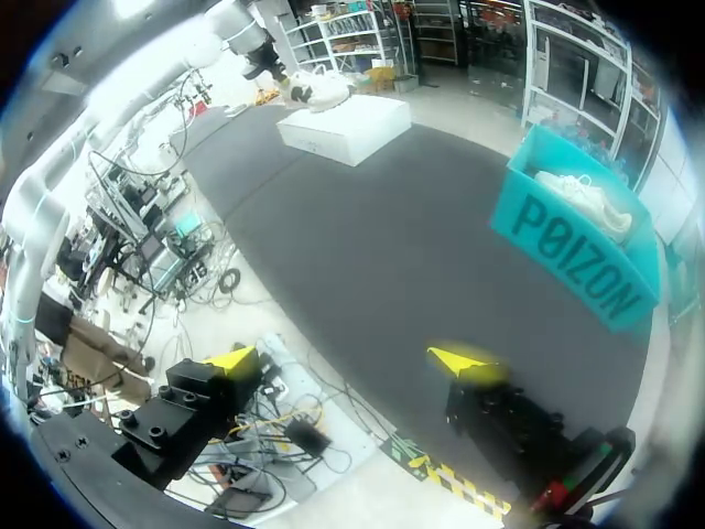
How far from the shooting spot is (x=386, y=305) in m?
0.389

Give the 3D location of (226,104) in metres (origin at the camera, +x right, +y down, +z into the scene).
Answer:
(-2.240, -3.081, 3.167)

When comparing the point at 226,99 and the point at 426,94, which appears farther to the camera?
the point at 226,99

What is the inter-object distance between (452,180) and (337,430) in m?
1.013

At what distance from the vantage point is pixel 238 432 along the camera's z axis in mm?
797

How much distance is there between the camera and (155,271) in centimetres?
147.7

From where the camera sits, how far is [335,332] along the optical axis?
0.387m

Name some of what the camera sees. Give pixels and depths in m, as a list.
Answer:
- white shoebox [347, 126]: 0.555 m

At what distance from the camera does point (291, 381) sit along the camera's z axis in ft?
3.172

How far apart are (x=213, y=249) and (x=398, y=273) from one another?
1.827 meters

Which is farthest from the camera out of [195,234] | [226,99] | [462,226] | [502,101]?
[226,99]

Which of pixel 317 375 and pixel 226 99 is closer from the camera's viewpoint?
pixel 317 375

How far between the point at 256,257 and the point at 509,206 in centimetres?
54.8

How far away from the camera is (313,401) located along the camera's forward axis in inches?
35.62

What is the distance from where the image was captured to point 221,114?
166.9cm

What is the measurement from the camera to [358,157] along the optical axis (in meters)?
0.592

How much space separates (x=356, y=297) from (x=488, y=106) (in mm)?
3311

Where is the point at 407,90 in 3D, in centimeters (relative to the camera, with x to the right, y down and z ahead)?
(90.9, -258.3, 260.0)
